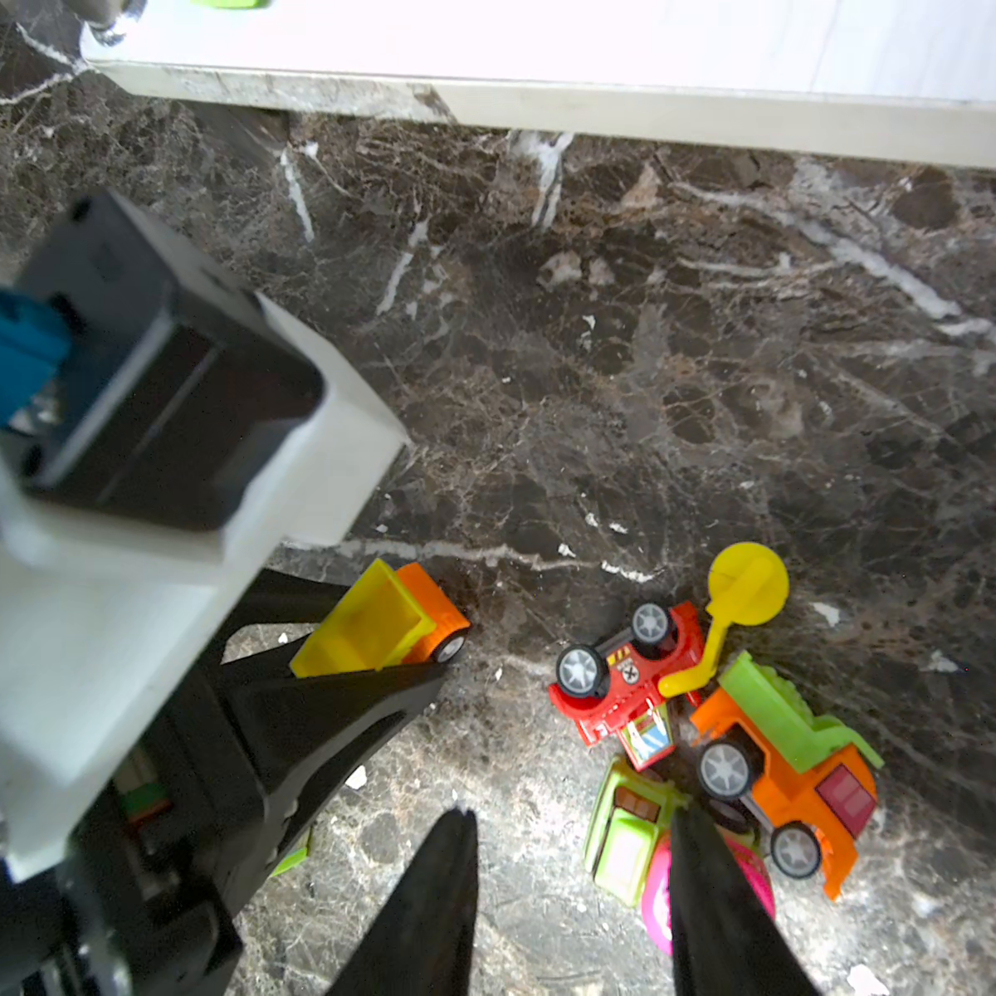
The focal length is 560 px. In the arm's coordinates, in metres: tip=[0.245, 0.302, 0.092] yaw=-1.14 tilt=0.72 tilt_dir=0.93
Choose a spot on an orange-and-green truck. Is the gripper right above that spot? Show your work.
Orange-and-green truck: at (785, 759)
Spot straight below the gripper: (653, 747)
Offset right in the picture ≈ 0.033 m
Offset up in the picture ≈ 0.002 m
Picture right, in the arm's axes = (cos(yaw), sin(yaw)) = (cos(-1.14), sin(-1.14)) = (0.418, -0.909)
Picture up, in the arm's axes = (-sin(yaw), cos(yaw)) = (0.909, 0.418)
Move = offset right * picture right + offset up * picture up = 0.033 * (0.418, -0.909) + 0.002 * (0.909, 0.418) = (0.016, -0.029) m
New position = tip + move = (0.245, 0.302) + (0.016, -0.029) = (0.261, 0.273) m
Length of the move = sqrt(0.016^2 + (-0.029)^2) = 0.033 m
Lined up (within 0.02 m)? 0.033 >= 0.02, so no
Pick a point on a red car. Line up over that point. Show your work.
Red car: at (625, 680)
Spot straight below the gripper: (653, 747)
Offset right in the picture ≈ -0.005 m
Offset up in the picture ≈ 0.017 m
Picture right, in the arm's axes = (cos(yaw), sin(yaw)) = (cos(-1.14), sin(-1.14)) = (0.418, -0.909)
Picture up, in the arm's axes = (-sin(yaw), cos(yaw)) = (0.909, 0.418)
Move = offset right * picture right + offset up * picture up = -0.005 * (0.418, -0.909) + 0.017 * (0.909, 0.418) = (0.013, 0.012) m
New position = tip + move = (0.245, 0.302) + (0.013, 0.012) = (0.258, 0.314) m
Length of the move = sqrt(0.013^2 + 0.012^2) = 0.018 m
Lined up already (within 0.02 m)? 0.018 < 0.02, so yes
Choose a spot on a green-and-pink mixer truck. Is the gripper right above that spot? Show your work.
Green-and-pink mixer truck: at (625, 840)
Spot straight below the gripper: (653, 747)
Offset right in the picture ≈ -0.006 m
Offset up in the picture ≈ -0.019 m
Picture right, in the arm's axes = (cos(yaw), sin(yaw)) = (cos(-1.14), sin(-1.14)) = (0.418, -0.909)
Picture up, in the arm's axes = (-sin(yaw), cos(yaw)) = (0.909, 0.418)
Move = offset right * picture right + offset up * picture up = -0.006 * (0.418, -0.909) + (-0.019) * (0.909, 0.418) = (-0.020, -0.002) m
New position = tip + move = (0.245, 0.302) + (-0.020, -0.002) = (0.225, 0.300) m
Length of the move = sqrt((-0.020)^2 + (-0.002)^2) = 0.02010 m
Lined up (within 0.02 m)? 0.02010 >= 0.02, so no
